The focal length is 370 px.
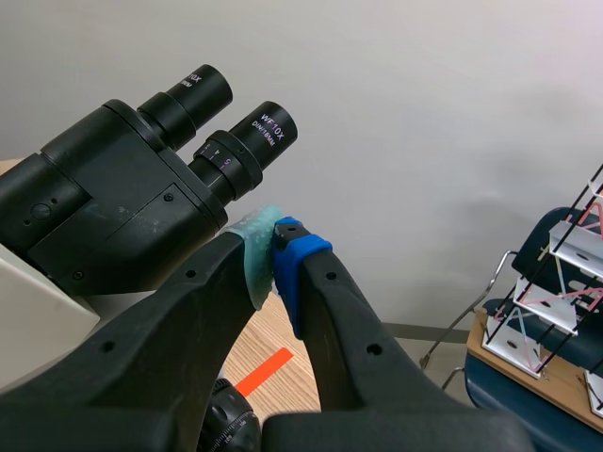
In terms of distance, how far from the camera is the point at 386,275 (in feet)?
4.581

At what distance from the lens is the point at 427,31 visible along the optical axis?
0.901 meters

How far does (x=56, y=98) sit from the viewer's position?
0.928 m

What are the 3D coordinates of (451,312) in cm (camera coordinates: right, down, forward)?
(57.6, 35.3, 146.6)

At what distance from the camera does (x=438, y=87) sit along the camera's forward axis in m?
0.986

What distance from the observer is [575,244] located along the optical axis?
2.847 ft

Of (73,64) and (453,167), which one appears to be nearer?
(73,64)

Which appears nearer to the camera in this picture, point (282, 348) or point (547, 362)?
point (282, 348)

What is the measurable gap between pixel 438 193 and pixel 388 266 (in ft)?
1.097

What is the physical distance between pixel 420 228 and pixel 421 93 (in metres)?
0.470

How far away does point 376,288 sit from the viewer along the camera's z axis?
4.714 ft

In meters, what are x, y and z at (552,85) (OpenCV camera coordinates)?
(0.676, -0.383, 1.003)

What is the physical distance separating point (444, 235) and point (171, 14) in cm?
105.0

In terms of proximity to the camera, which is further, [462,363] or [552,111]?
[462,363]

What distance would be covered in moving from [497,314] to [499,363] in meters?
0.163

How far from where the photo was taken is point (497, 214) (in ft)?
4.075

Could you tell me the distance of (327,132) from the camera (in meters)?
1.042
